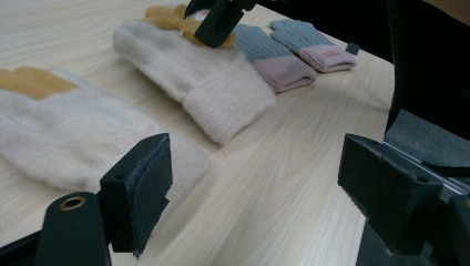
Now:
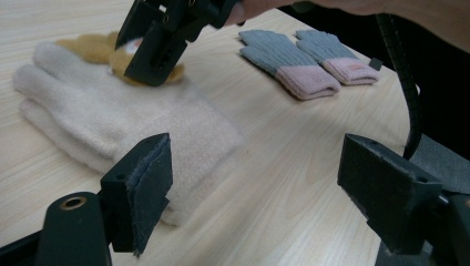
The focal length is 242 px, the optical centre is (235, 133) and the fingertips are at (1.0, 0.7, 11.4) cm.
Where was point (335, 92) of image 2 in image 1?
[312, 81]
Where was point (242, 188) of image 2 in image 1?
[217, 191]
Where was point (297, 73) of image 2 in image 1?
[271, 65]
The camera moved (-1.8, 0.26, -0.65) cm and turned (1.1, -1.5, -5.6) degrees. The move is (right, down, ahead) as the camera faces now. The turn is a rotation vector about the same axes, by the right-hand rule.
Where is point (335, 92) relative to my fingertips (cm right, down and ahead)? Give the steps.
In image 1: (312, 81)
Lens distortion: small
Without the rotation = (312, 81) rotated by (-1.1, 1.5, 5.6) degrees = (323, 93)
Shift in x = 323 - 335 = -12 px
Pixels from centre = 323 - 235 = 88 px
Depth = (focal length · move right - pixels from centre · move ahead) / shift = (242 · (-1.8) - 88 · (-0.65)) / (-12) = (-435.6 - (-57.2)) / (-12) = -378.4 / (-12) = 31.5 cm
Right of the camera ≈ 13.2 cm
Down from the camera ≈ -5.3 cm
From the fingertips = (right, down, depth) - fingertips = (13.2, -5.3, 31.5) - (1.0, 0.7, 11.4) = (12.2, -6.0, 20.1) cm
Between the fingers? no
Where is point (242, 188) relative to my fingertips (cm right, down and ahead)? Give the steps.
In image 1: (217, 191)
Lens distortion: small
Without the rotation = (217, 191) rotated by (-1.1, 1.5, 5.6) degrees = (217, 194)
Shift in x = 217 - 242 = -25 px
Pixels from centre = 217 - 235 = -18 px
Depth = (focal length · move right - pixels from centre · move ahead) / shift = (242 · (-1.8) - (-18) · (-0.65)) / (-25) = (-435.6 - 11.7) / (-25) = -447.3 / (-25) = 17.9 cm
Right of the camera = (x - centre x) · depth / focal length = (242 - 235) · 17.9 / 242 = 0.5 cm
Down from the camera = (y - centre y) · depth / focal length = (188 - 133) · 17.9 / 242 = 4.1 cm
From the fingertips = (right, down, depth) - fingertips = (0.5, 4.1, 17.9) - (1.0, 0.7, 11.4) = (-0.5, 3.4, 6.5) cm
Between the fingers? no
